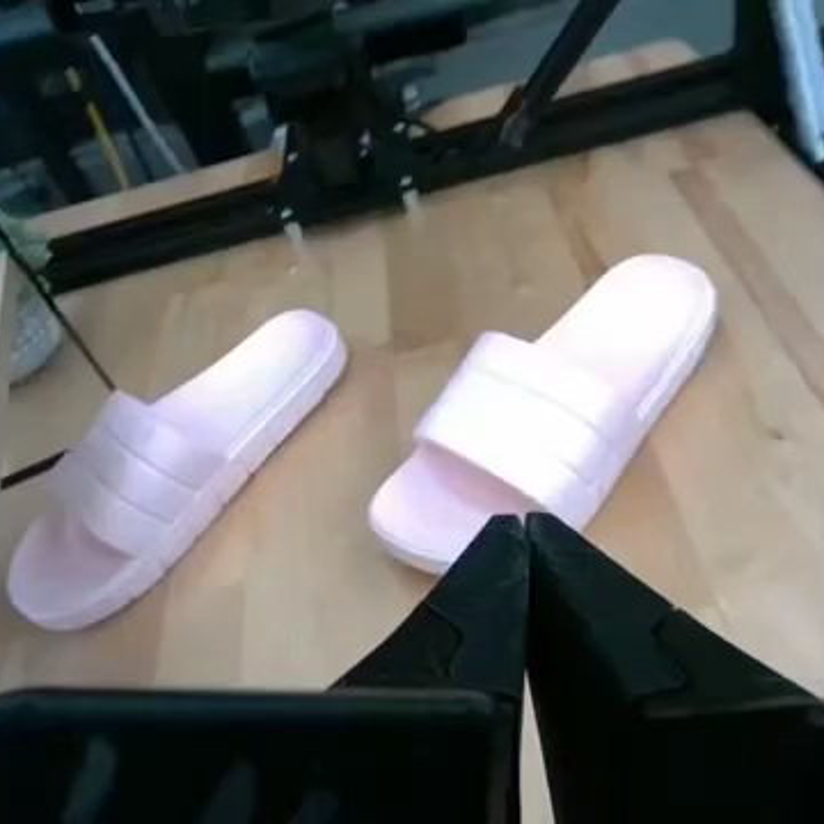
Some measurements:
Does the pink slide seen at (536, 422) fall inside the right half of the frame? Yes.
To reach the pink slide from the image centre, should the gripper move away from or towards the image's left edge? Away from.
